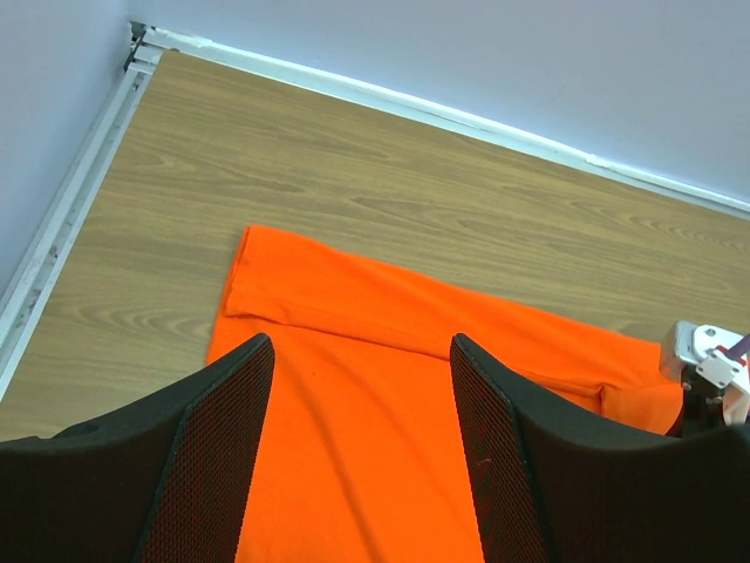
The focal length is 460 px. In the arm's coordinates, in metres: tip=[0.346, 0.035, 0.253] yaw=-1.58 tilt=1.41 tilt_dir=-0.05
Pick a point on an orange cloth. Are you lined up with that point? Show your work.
Orange cloth: pixel (360, 480)
Where the gripper would land if it went straight down: (283, 458)
Gap right in the image ~ 0.061 m
Gap up in the image ~ -0.013 m
Image right, in the arm's axes = (cos(yaw), sin(yaw)) = (cos(-1.58), sin(-1.58)) = (-0.009, -1.000)
Image up, in the arm's axes = (-sin(yaw), cos(yaw)) = (1.000, -0.009)
Move = gap right * image right + gap up * image up = 0.061 * (-0.009, -1.000) + (-0.013) * (1.000, -0.009) = (-0.014, -0.061) m
Target = tip + move = (0.346, 0.035) + (-0.014, -0.061) = (0.332, -0.026) m
Distance to move = sqrt((-0.014)**2 + (-0.061)**2) = 0.063 m
Lined up (within 0.02 m)? 0.063 >= 0.02, so no
